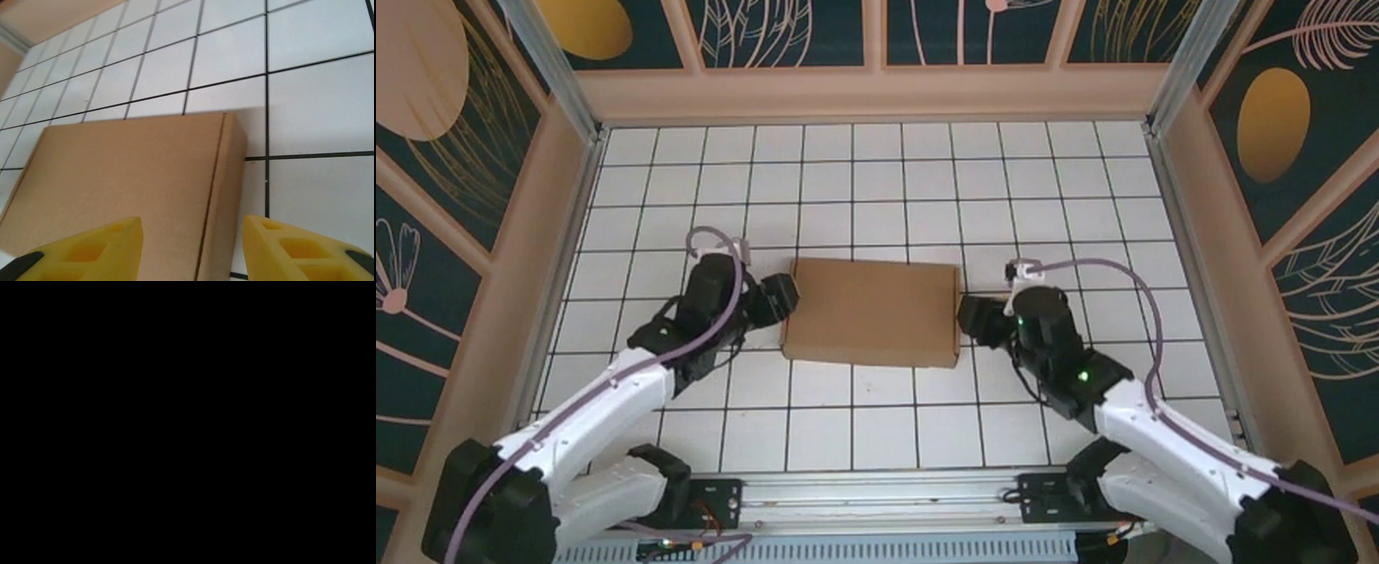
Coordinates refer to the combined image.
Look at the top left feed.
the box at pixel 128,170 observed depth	217 mm.
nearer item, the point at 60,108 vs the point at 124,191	The point at 124,191.
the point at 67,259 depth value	65 mm.
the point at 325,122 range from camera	203 mm.
